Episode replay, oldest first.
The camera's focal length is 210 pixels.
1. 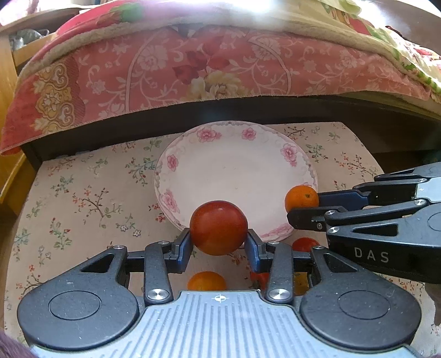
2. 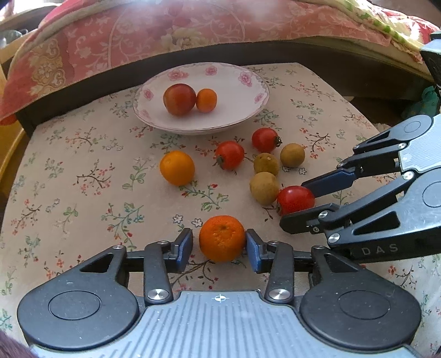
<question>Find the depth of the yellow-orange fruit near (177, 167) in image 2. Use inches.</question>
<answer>7.2 inches</answer>
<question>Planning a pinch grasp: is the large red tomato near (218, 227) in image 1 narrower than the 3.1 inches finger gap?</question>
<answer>Yes</answer>
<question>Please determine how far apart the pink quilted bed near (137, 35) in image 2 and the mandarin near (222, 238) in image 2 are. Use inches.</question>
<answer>13.6 inches</answer>
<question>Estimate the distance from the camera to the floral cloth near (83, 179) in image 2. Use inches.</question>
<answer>8.1 inches</answer>
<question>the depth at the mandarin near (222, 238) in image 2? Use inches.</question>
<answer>5.3 inches</answer>
